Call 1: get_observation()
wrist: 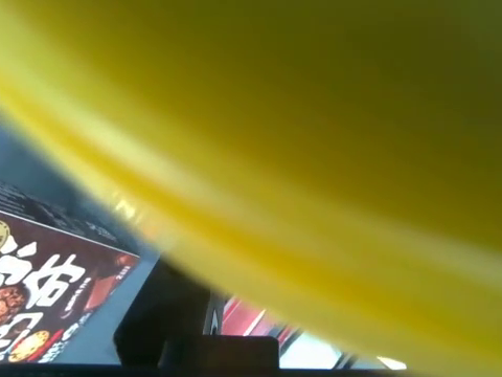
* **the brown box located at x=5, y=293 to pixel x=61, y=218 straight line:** 4 centimeters
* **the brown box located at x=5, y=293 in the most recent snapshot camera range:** 16 centimeters
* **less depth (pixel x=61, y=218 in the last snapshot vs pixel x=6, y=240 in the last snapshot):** Pixel x=6, y=240 in the last snapshot
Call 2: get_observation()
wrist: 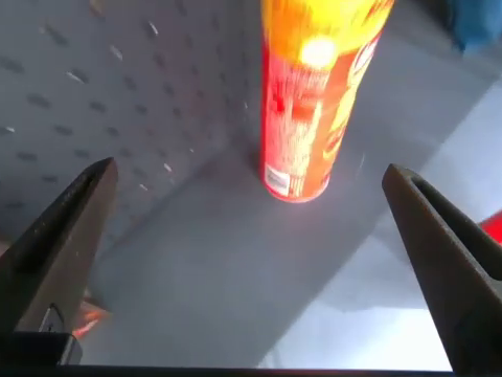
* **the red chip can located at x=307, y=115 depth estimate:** 22 centimeters
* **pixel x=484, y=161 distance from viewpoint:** 36 centimeters
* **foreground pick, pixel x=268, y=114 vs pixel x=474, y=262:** Pixel x=474, y=262
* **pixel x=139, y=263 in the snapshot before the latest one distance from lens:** 25 centimeters
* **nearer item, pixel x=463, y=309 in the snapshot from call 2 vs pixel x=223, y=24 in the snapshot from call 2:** Pixel x=463, y=309 in the snapshot from call 2
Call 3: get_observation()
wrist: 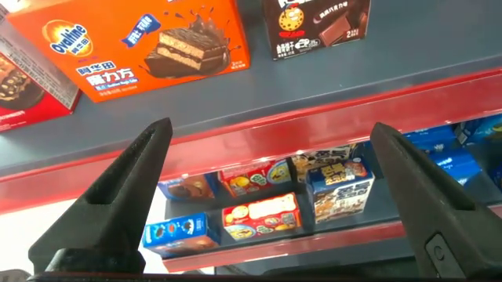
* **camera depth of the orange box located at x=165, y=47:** 22 centimeters
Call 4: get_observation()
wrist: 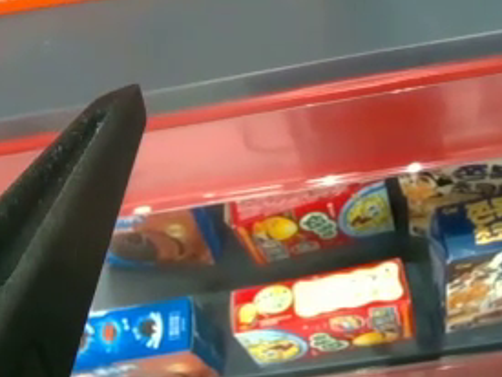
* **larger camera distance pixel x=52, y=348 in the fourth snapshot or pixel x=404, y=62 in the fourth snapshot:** Pixel x=404, y=62 in the fourth snapshot
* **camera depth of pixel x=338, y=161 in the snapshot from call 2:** 35 centimeters
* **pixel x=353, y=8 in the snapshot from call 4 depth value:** 23 centimeters
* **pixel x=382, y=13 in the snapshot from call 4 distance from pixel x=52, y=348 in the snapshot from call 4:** 18 centimeters
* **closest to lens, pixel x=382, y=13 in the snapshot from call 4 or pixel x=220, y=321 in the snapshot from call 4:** Pixel x=382, y=13 in the snapshot from call 4
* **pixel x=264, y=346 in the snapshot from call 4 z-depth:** 53 centimeters
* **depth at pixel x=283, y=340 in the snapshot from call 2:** 27 centimeters
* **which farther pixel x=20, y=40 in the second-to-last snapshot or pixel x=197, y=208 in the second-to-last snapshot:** Pixel x=197, y=208 in the second-to-last snapshot
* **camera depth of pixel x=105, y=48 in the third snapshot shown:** 22 centimeters
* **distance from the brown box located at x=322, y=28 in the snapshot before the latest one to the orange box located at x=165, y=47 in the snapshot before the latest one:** 14 centimeters
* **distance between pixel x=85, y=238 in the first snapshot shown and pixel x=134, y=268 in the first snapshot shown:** 7 centimeters
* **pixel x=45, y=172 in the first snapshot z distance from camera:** 28 centimeters
